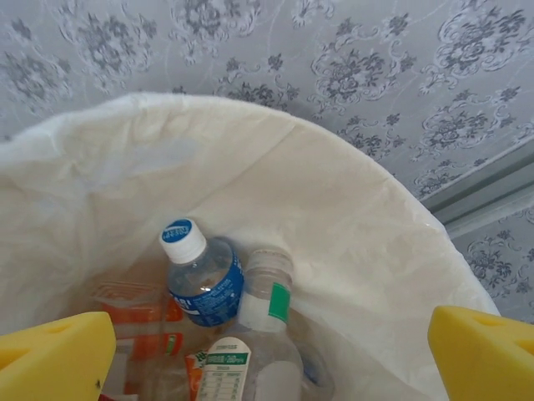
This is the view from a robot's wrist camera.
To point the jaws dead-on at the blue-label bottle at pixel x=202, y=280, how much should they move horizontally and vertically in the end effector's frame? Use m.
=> It's 0.052 m to the left and 0.092 m down.
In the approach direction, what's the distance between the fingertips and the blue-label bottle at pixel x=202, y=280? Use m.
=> 0.133 m.
